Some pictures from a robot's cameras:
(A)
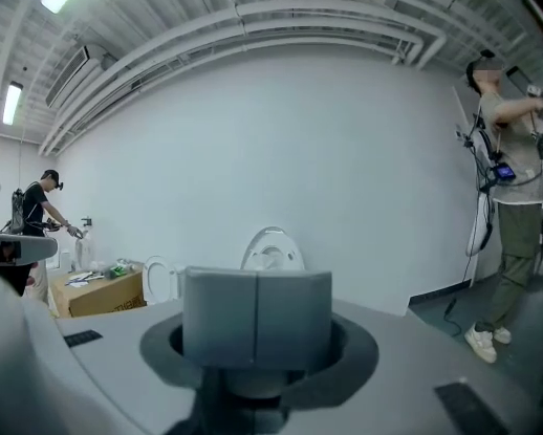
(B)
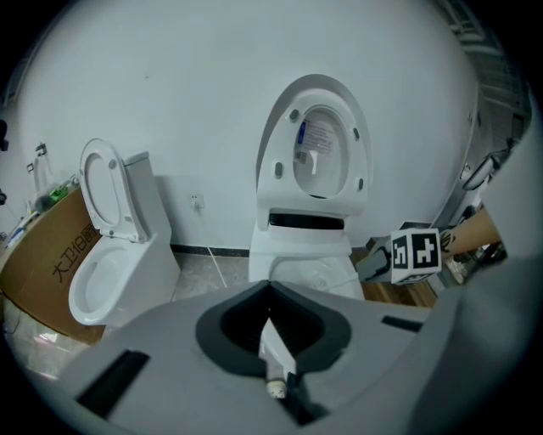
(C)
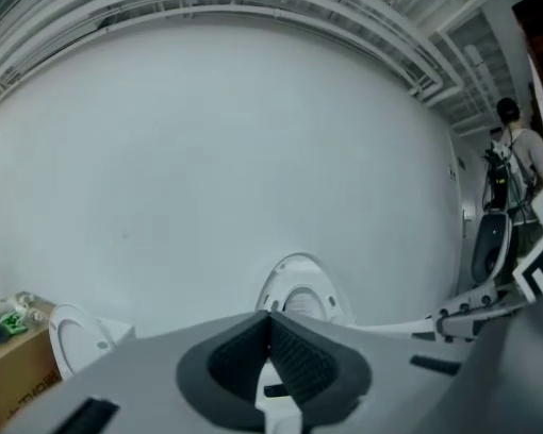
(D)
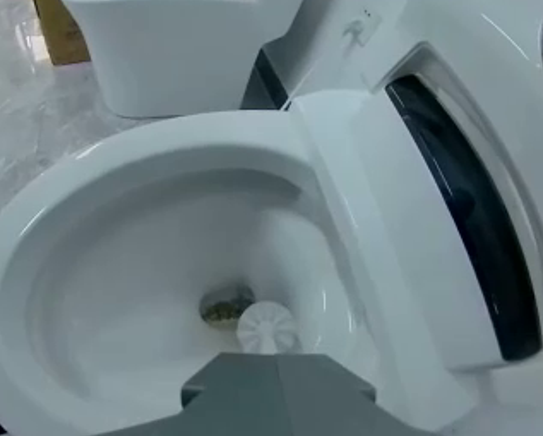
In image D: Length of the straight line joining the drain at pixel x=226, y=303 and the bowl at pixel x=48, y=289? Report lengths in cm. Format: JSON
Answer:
{"estimate_cm": 28.9}
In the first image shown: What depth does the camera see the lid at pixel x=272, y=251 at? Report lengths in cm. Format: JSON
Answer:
{"estimate_cm": 103.3}
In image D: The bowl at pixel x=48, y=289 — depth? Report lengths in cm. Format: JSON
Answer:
{"estimate_cm": 22.3}
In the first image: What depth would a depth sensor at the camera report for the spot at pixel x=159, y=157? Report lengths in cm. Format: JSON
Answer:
{"estimate_cm": 119.3}
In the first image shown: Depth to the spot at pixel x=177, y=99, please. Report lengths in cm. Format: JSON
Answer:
{"estimate_cm": 116.5}
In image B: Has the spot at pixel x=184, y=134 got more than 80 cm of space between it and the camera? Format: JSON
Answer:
{"estimate": false}
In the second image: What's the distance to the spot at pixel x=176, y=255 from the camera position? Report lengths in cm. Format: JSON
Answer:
{"estimate_cm": 78.3}
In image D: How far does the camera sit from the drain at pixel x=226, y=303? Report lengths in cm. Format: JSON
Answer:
{"estimate_cm": 44.8}
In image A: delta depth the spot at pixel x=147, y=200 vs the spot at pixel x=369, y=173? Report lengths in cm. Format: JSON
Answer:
{"estimate_cm": 19.1}
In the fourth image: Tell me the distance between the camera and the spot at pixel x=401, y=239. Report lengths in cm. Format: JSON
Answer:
{"estimate_cm": 23.0}
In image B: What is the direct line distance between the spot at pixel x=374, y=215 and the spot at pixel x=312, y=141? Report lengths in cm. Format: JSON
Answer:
{"estimate_cm": 73.7}
